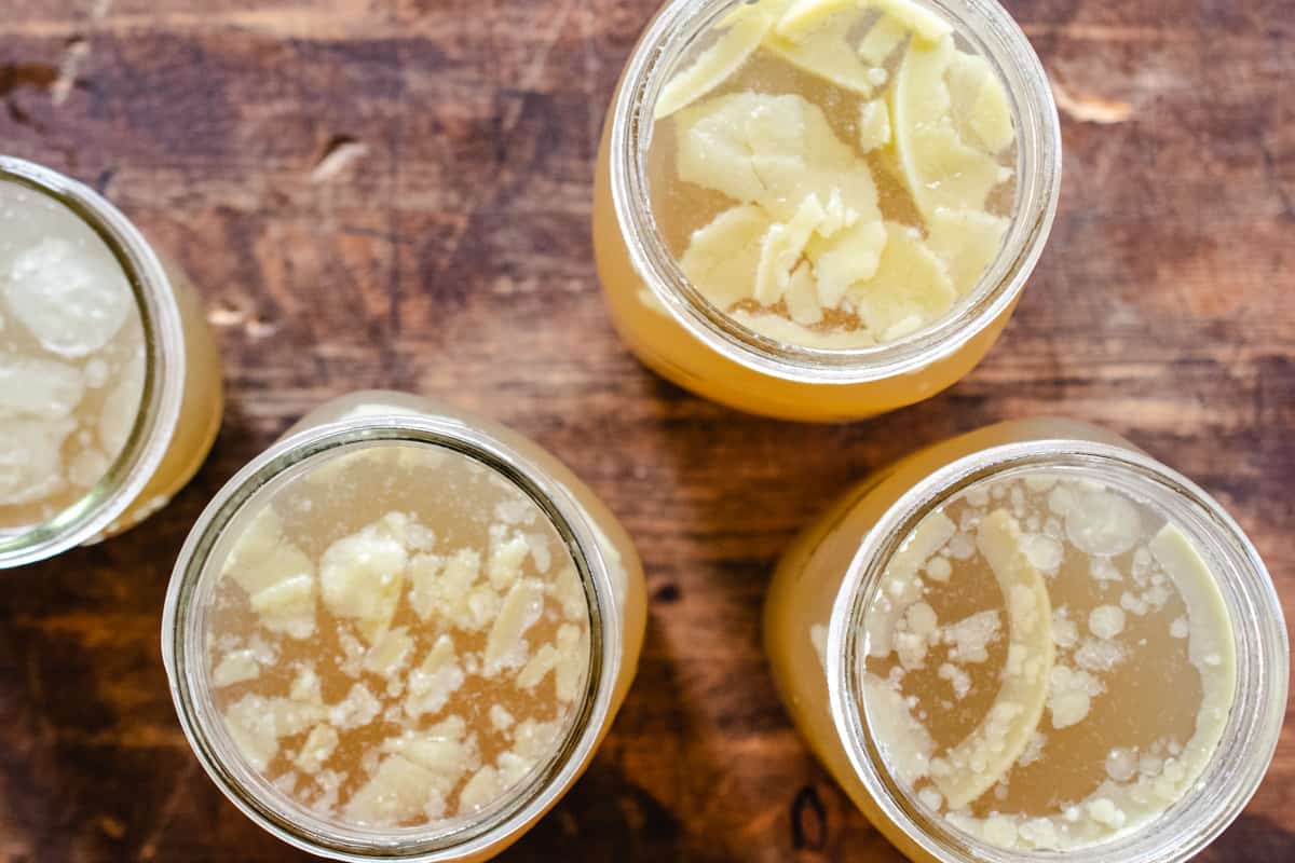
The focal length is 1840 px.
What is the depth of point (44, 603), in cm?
38.3
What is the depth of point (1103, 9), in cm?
38.7
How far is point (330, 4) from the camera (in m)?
0.384
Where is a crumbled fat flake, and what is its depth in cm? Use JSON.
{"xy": [513, 625], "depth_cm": 32.9}
